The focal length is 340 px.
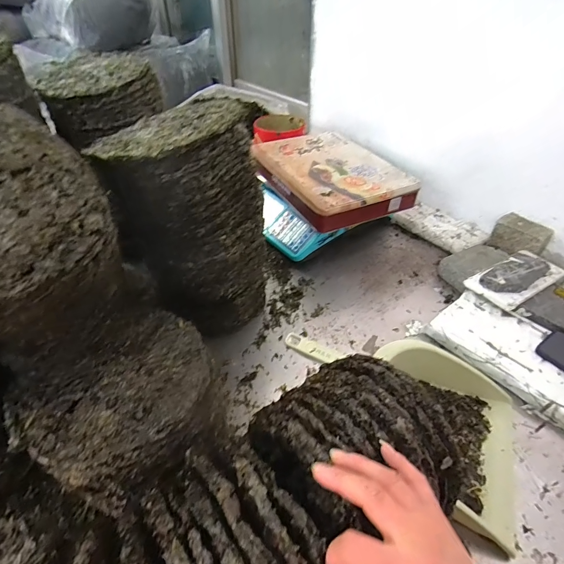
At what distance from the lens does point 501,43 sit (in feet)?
2.484

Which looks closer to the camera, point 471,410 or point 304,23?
point 471,410

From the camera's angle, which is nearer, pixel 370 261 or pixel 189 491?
pixel 189 491

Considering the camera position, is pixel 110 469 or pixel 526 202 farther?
pixel 526 202

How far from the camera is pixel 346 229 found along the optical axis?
0.854m

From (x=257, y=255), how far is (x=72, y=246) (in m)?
0.315

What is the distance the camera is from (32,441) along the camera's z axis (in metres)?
0.322

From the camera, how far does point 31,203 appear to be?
30.3cm

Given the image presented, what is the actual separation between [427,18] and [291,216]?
2.045 feet

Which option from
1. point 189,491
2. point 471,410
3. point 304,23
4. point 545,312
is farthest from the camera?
point 304,23

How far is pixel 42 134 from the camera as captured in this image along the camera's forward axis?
33.7cm

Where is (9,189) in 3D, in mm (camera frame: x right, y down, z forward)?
(-239, -81, 299)

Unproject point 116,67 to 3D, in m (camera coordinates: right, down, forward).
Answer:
(-0.309, -0.401, 0.638)

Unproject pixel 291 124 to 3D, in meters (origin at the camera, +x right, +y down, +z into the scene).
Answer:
(0.034, -0.540, 1.171)

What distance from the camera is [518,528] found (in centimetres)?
42.8

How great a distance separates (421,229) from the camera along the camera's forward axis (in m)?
0.928

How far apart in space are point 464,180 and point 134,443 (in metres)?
1.040

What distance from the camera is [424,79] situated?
0.962 meters

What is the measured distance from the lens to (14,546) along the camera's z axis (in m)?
0.404

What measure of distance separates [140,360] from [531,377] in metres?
0.604

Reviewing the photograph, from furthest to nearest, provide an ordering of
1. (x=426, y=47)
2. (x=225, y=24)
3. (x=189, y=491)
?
(x=225, y=24), (x=426, y=47), (x=189, y=491)

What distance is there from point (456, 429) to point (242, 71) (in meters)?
1.763

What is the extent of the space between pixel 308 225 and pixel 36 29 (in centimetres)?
218.5
